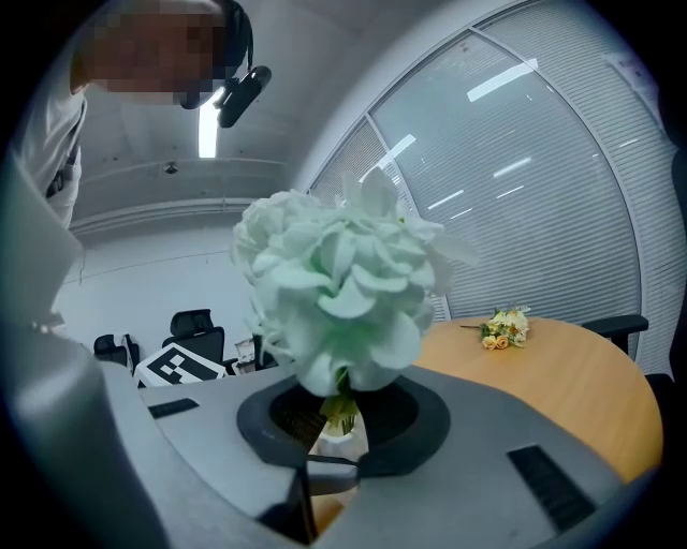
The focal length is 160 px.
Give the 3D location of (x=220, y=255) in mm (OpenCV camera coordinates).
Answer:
(-1957, -288, 2157)

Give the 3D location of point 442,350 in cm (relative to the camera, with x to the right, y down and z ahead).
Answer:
(32.9, 25.9, 47.5)

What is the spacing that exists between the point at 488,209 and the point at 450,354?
0.707m

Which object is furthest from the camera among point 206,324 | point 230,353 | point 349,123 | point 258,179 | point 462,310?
point 258,179

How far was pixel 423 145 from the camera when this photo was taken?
790 mm

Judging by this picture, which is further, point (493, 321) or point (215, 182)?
point (215, 182)

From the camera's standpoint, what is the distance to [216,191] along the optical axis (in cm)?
210.5

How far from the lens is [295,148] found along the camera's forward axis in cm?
200.1

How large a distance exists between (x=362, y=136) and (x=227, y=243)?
2424mm

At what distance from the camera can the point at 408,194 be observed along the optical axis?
938 mm

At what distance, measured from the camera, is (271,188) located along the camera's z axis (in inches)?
102.94

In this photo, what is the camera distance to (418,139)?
2.640 feet

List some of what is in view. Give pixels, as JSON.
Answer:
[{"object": "blooms", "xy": [345, 288]}]

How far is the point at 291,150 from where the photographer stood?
6.958 feet

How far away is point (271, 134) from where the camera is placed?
1.916 metres

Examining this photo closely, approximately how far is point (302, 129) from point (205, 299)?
2822mm

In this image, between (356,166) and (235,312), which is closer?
(356,166)

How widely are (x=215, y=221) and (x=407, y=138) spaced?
2915 millimetres
